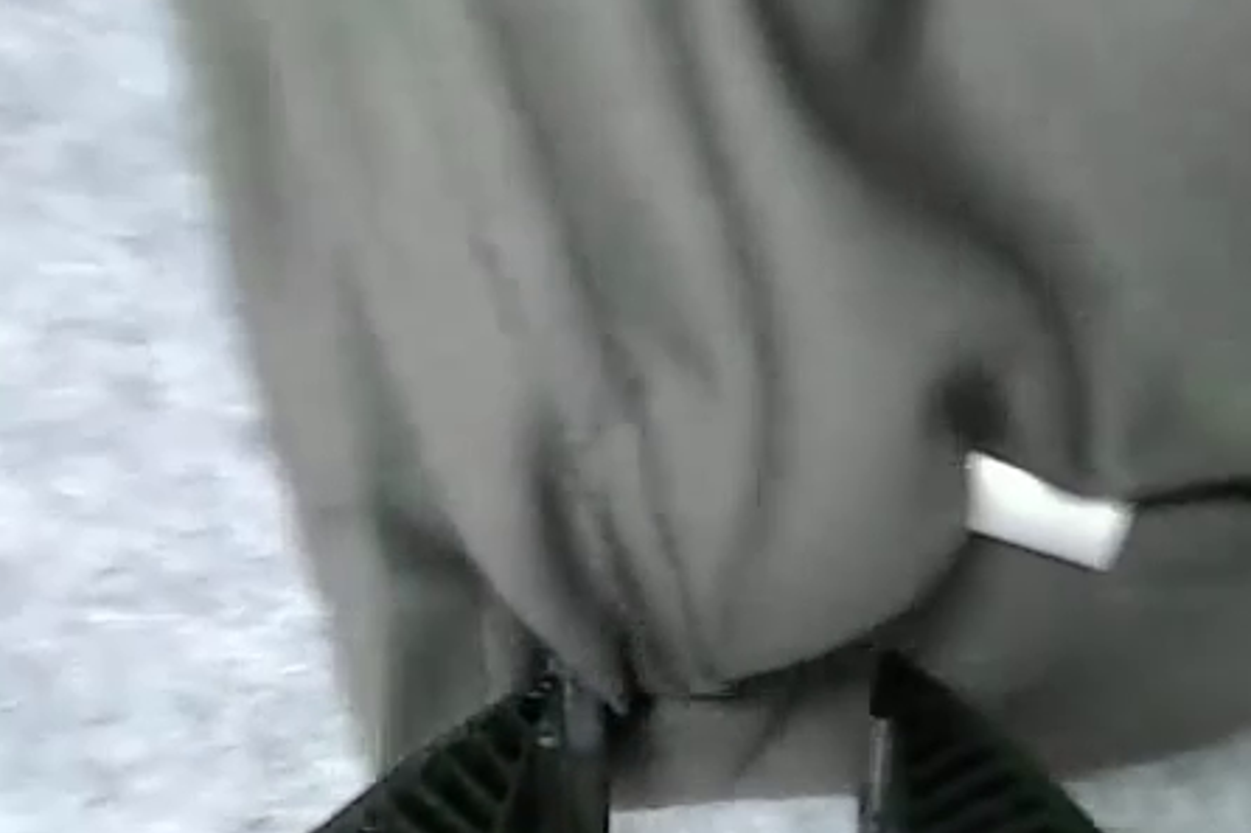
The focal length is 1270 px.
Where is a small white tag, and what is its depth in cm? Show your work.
Location: (1016, 511)
Endpoints: (969, 491), (1124, 543)
Span in the image = √((1124 − 969)² + (543 − 491)²) = 163 px
Actual span ≈ 1.5 cm
Distance = focal length × actual span ÷ span in the image = 1270 × 1.5 ÷ 163 = 11.7 cm
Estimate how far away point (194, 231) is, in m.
0.123
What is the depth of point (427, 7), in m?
0.109
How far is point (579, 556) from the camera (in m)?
0.122
